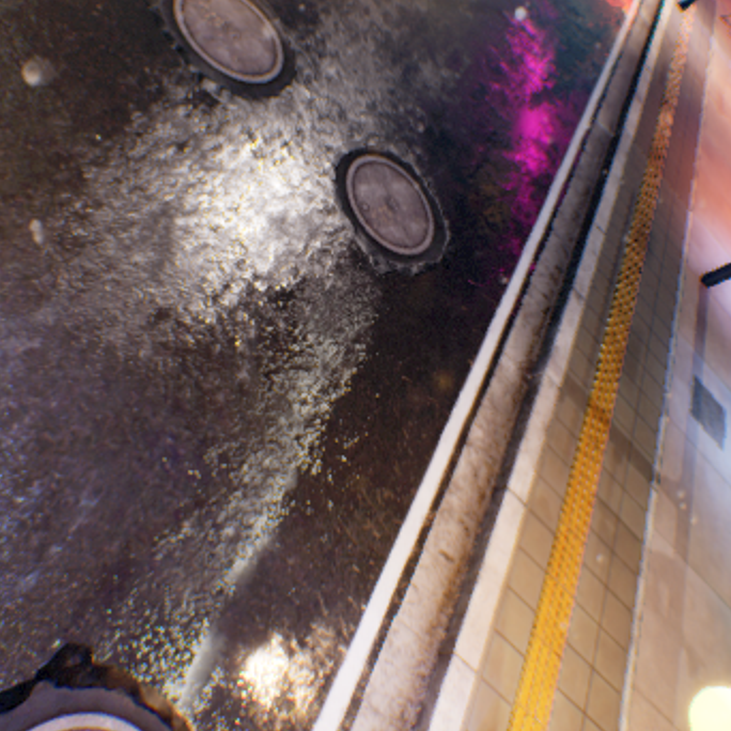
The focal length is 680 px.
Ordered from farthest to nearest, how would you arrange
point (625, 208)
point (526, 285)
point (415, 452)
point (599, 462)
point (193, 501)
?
point (625, 208) > point (526, 285) > point (599, 462) > point (415, 452) > point (193, 501)

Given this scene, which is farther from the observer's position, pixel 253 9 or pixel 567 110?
pixel 567 110

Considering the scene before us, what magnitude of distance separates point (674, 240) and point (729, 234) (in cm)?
236

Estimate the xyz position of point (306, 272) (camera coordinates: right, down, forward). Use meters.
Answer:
(-0.46, -0.75, 5.29)

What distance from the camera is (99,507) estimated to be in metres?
3.80

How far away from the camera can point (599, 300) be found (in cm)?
762

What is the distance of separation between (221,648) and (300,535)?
82cm

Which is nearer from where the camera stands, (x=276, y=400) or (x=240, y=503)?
(x=240, y=503)

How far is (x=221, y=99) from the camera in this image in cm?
534

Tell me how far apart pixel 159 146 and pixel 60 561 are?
2.84 meters

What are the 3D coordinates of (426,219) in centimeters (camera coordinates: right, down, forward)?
(59, -144, 650)

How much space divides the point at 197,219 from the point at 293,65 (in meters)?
2.19

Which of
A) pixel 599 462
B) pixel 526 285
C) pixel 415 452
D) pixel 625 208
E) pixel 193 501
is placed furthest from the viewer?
pixel 625 208

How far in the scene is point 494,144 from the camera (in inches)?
309

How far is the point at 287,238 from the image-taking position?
529cm

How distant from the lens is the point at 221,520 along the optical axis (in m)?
4.21

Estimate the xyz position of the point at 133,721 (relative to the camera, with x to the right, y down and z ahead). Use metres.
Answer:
(-1.14, 1.73, 3.59)

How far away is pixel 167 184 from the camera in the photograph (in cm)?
474

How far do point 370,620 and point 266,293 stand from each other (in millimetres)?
2323

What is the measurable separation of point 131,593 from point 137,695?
0.48m

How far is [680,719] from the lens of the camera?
19.5 feet

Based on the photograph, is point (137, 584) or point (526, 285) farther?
point (526, 285)

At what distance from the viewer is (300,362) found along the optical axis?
497cm
